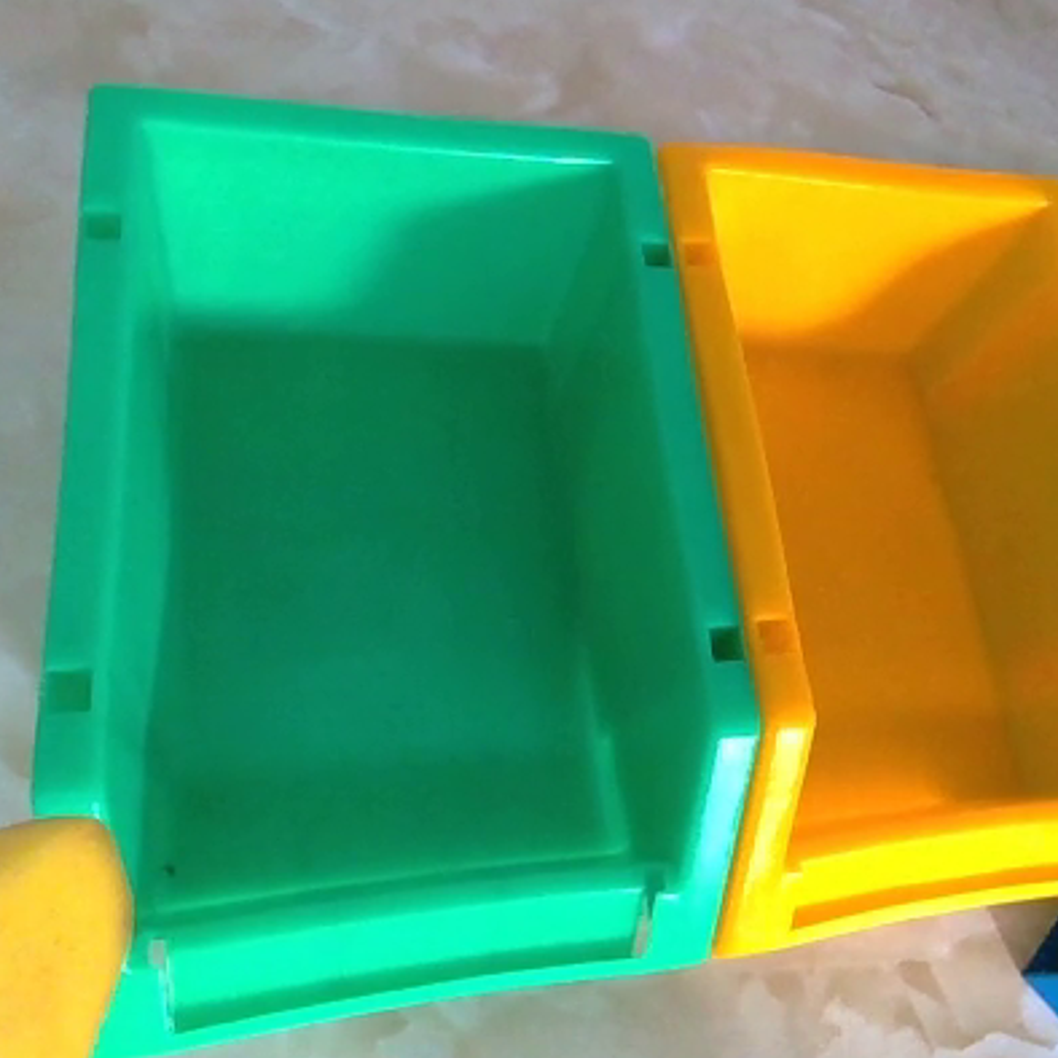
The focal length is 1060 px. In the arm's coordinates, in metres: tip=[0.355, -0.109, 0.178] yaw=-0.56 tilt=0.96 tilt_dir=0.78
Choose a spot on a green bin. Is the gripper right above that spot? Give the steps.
Green bin: pixel (377, 541)
Where the gripper would land: (432, 957)
Error right in the picture ~ -0.019 m
Error up in the picture ~ 0.099 m
Picture right, in the arm's axes = (cos(yaw), sin(yaw)) = (cos(-0.56), sin(-0.56)) = (0.847, -0.531)
Picture up, in the arm's axes = (-sin(yaw), cos(yaw)) = (0.531, 0.847)
Move = error right * picture right + error up * picture up = -0.019 * (0.847, -0.531) + 0.099 * (0.531, 0.847) = (0.036, 0.094) m
Target = tip + move = (0.355, -0.109) + (0.036, 0.094) = (0.391, -0.015) m
Distance to move = sqrt(0.036**2 + 0.094**2) = 0.101 m
Lined up (within 0.02 m)? 0.101 >= 0.02, so no
